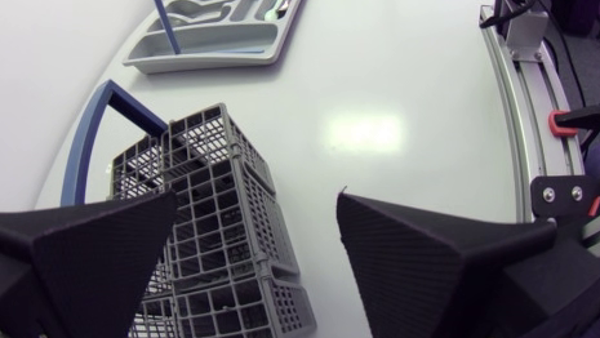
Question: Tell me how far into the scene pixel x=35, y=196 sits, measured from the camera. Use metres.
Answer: About 0.499 meters from the camera.

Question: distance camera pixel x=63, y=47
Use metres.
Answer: The depth is 0.519 meters.

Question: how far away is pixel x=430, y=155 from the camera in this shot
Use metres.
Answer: Approximately 0.309 meters.

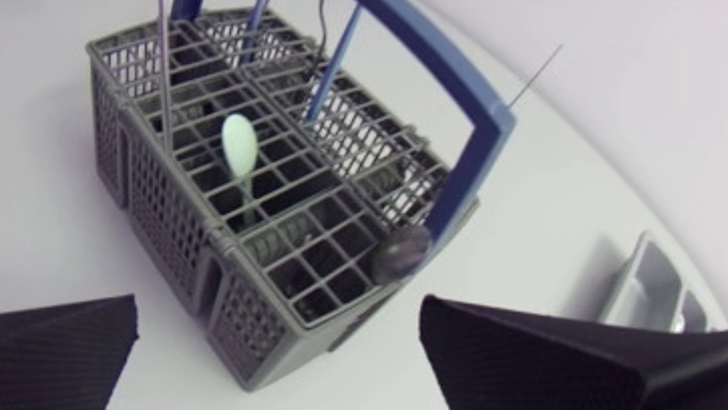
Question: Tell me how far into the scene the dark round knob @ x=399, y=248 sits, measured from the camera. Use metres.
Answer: About 0.194 meters from the camera.

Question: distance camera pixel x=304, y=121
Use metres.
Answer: The depth is 0.255 meters.

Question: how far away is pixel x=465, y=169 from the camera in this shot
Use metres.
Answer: Approximately 0.175 meters.

